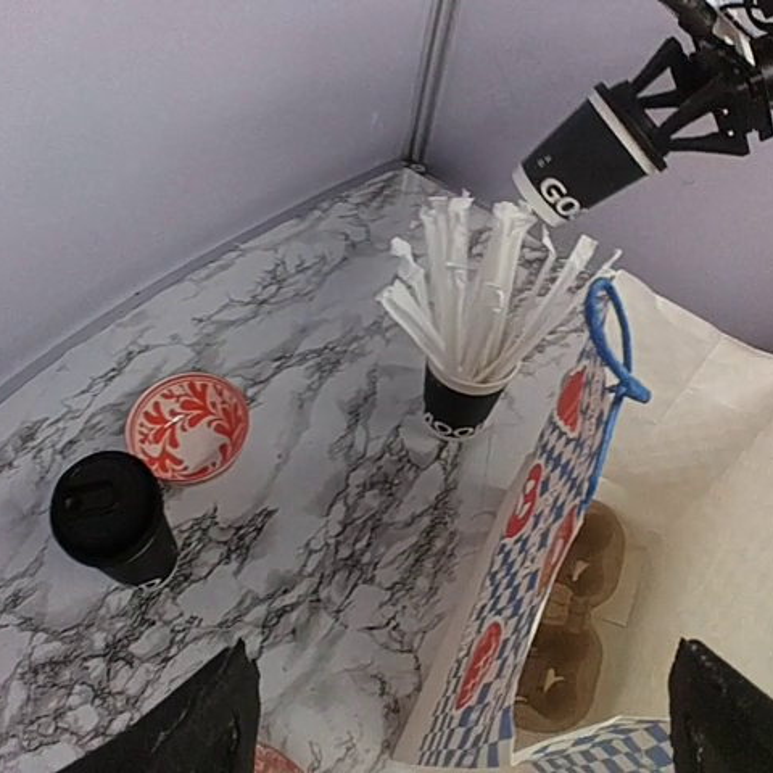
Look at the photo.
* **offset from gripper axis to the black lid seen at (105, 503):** 24 cm left, 11 cm down
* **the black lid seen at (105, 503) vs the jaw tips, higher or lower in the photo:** higher
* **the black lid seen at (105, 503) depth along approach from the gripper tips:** 19 cm
